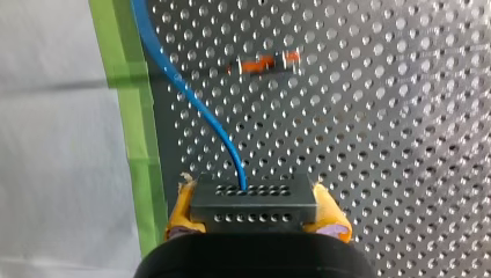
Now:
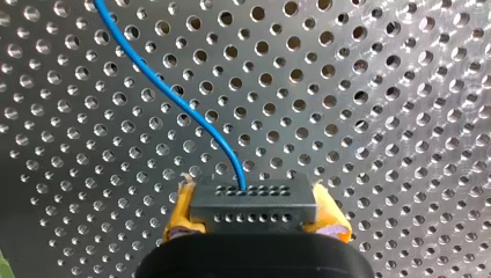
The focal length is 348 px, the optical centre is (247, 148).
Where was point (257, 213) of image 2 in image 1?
moved
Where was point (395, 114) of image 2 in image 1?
[456, 259]
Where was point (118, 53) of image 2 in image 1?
hidden
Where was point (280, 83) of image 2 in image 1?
[377, 233]
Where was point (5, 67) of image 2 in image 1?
hidden
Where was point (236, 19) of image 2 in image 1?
[351, 194]
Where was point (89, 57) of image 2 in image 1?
hidden
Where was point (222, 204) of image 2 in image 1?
moved
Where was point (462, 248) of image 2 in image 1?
out of view
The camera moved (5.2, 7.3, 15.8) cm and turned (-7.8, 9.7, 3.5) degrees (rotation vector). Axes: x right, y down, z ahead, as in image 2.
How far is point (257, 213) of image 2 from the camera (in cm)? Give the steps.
Match in image 1: it moved, so can't triangulate
Estimated depth ≈ 11.7 cm
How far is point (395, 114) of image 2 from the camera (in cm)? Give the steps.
Match in image 1: (456, 259)
Lens distortion: small
With the camera's turn undone = (456, 259) rotated by (7.8, -9.7, -3.5) degrees = (382, 192)
Shift in y = 192 - 114 = 78 px
Pixels from centre = 192 - 148 = 44 px
Depth = (focal length · move down - pixels from centre · move ahead) / shift = (348 · 7.3 - 44 · 15.8) / 78 = (2540.4 - 695.2) / 78 = 1845.2 / 78 = 23.7 cm
